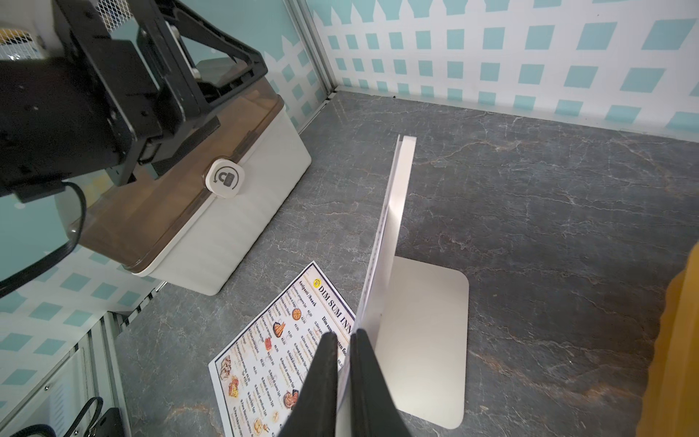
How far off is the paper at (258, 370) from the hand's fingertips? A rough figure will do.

12 in.

